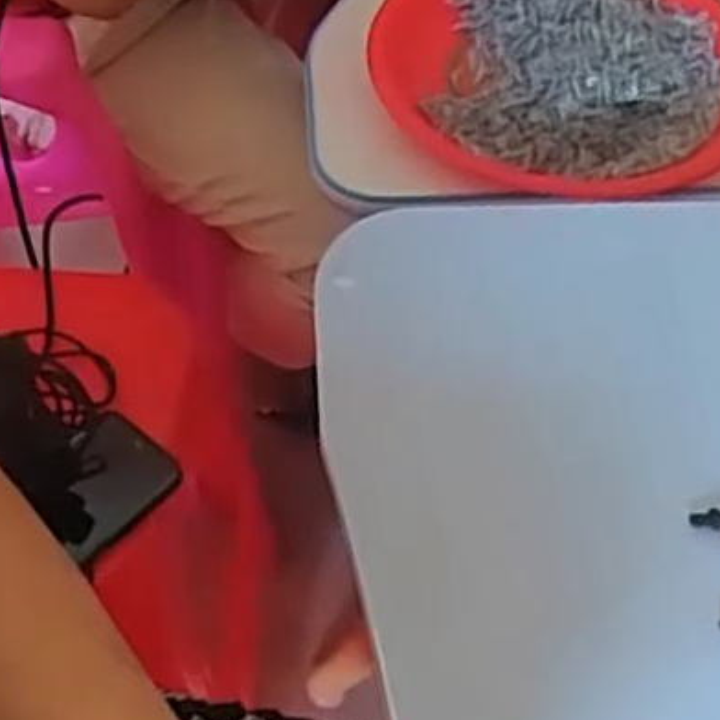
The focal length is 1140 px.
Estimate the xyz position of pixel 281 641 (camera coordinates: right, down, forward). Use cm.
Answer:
(-8.5, 29.6, 123.7)

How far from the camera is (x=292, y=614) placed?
124.4 centimetres

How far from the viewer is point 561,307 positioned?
50.6 centimetres

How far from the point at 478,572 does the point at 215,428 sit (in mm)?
778

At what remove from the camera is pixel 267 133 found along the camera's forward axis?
0.894m

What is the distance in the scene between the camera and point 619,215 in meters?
0.549

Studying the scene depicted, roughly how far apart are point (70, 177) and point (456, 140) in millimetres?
414

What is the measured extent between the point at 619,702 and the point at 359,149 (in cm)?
35.5

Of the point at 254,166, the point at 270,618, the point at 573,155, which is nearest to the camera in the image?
the point at 573,155

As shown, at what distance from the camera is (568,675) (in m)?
0.433

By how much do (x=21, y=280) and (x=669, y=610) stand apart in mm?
575

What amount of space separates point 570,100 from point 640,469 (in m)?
0.274

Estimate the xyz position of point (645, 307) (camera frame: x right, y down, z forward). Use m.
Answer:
(0.125, -0.024, 0.514)

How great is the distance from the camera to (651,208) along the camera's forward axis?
55.7 centimetres

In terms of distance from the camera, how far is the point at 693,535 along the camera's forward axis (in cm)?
46.1

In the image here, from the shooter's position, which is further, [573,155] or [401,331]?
[573,155]

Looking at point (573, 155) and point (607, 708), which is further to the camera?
point (573, 155)

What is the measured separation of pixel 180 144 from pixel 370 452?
505 mm

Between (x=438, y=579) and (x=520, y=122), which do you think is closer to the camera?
(x=438, y=579)

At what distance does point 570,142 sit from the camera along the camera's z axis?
0.663 meters

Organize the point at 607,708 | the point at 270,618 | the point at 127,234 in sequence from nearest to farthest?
the point at 607,708 < the point at 127,234 < the point at 270,618

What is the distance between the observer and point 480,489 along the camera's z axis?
0.467 metres

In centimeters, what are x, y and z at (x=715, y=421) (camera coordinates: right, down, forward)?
(14.6, 2.4, 48.9)
